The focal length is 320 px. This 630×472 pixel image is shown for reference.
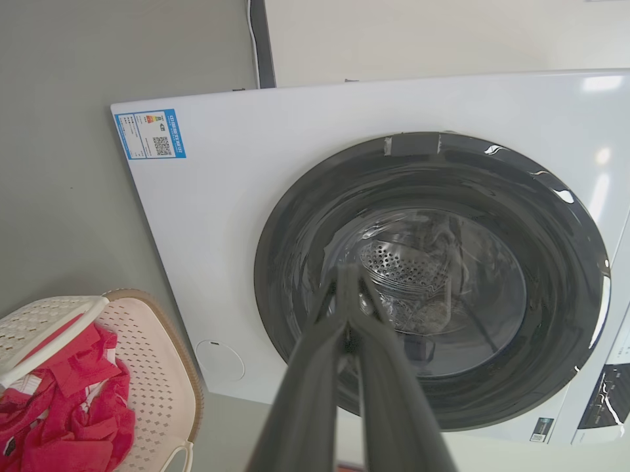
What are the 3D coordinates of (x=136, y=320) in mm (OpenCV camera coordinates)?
(-254, 122, 476)

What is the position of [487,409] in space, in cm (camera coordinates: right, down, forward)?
(26.7, 27.2, 45.6)

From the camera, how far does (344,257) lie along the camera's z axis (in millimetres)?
508

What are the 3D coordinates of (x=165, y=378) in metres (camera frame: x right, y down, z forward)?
(-0.238, 0.227, 0.520)

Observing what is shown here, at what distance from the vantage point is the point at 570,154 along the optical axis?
0.35 meters

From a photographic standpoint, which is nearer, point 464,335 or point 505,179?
point 505,179

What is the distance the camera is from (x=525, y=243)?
0.40 m

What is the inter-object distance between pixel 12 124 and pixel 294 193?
334 millimetres

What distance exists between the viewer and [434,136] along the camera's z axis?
370 mm

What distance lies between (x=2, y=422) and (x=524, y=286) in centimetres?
65.8

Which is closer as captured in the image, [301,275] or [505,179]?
[505,179]

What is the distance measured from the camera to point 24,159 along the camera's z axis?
0.41 meters

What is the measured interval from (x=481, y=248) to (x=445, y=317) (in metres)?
0.14

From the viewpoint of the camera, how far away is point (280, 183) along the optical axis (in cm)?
48.7

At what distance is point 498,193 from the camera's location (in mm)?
377

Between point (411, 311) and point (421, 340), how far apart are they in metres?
0.06

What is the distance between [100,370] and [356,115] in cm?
48.4

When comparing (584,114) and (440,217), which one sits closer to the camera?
(584,114)

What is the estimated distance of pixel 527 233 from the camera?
39.3cm

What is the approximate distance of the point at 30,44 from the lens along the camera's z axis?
39.7cm

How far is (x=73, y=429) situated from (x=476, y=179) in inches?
23.42
